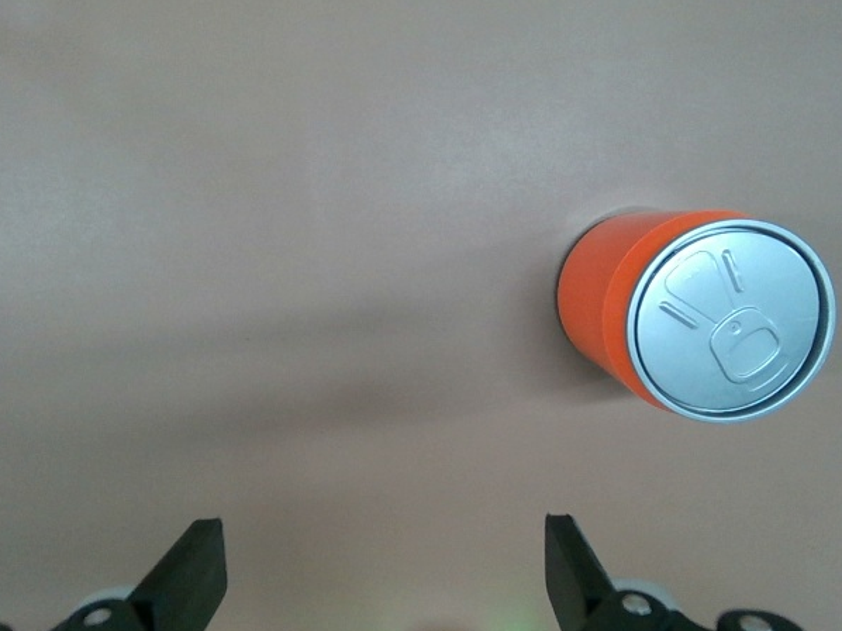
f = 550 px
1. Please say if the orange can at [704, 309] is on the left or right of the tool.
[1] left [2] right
[2]
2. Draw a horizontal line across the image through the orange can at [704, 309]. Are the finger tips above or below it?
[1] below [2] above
[1]
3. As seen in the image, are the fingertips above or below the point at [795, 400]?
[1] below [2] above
[1]
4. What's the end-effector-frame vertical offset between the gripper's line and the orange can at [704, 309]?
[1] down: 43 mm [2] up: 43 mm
[2]
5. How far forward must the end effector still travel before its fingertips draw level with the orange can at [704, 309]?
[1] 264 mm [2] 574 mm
[1]
